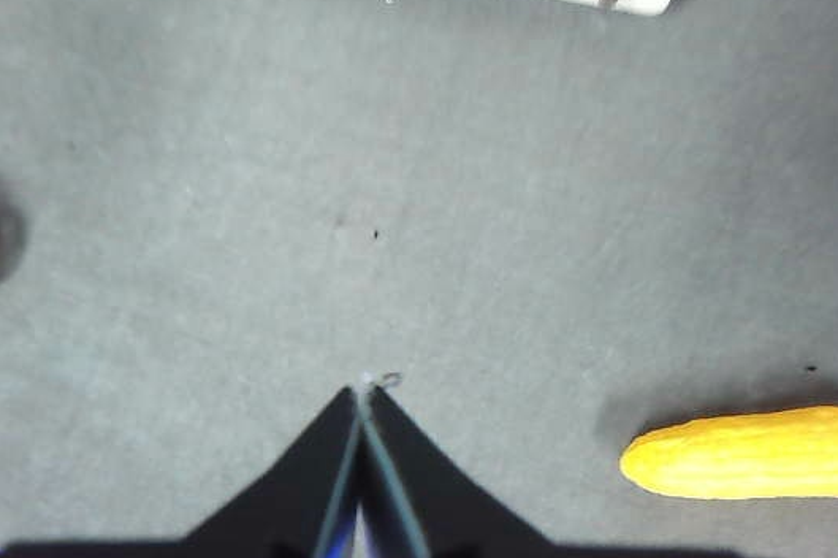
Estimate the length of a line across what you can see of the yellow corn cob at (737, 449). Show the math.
Actual size ≈ 4.0 cm
Endpoints: (737, 415), (739, 499)
Apparent size = √((739 − 737)² + (499 − 415)²) = 84 px
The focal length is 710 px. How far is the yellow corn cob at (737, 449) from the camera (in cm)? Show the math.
Depth = focal length × actual size ÷ apparent size = 710 × 4.0 ÷ 84 = 33.8 cm
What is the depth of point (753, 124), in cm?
40.9
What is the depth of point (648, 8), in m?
0.399
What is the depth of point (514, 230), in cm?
42.1
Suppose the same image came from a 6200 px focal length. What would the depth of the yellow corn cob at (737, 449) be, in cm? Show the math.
Depth = focal length × actual size ÷ apparent size = 6200 × 4.0 ÷ 84 = 295.2 cm
